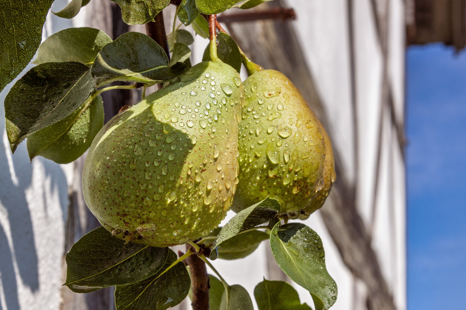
Which of the two, the pear stem near x=243, y=57 or the green pear near x=169, y=160, is further from the camera?
[A] the green pear
[B] the pear stem
-> B
How much is the distance from the green pear near x=169, y=160 to the green leaf near x=109, y=262?
[A] 6 cm
[B] 11 cm
-> A
Give me the range from the camera to the green leaf near x=109, y=262.
[A] 49 cm
[B] 24 cm
-> B
how far away is the point at x=120, y=99 from the camera in this shot
[A] 246 cm
[B] 135 cm
[C] 41 cm
[D] 74 cm
-> C
distance from camera to the point at x=278, y=134?
[A] 38 cm
[B] 25 cm
-> B
closer one? the point at x=52, y=184 / the point at x=193, y=89
[A] the point at x=52, y=184
[B] the point at x=193, y=89
-> B
